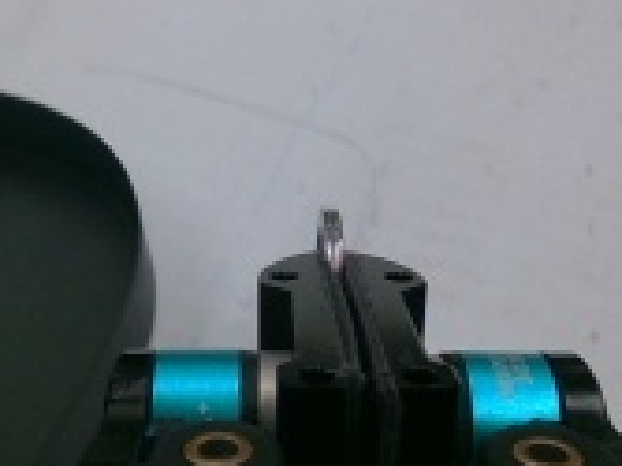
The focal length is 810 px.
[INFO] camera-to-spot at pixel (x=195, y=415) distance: 8.3cm
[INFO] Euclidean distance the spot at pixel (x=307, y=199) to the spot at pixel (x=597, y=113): 11.7cm
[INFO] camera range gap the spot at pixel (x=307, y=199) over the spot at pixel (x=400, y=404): 20.8cm
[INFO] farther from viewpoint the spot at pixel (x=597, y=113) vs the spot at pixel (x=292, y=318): the spot at pixel (x=597, y=113)
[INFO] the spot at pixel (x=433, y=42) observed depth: 34.1cm
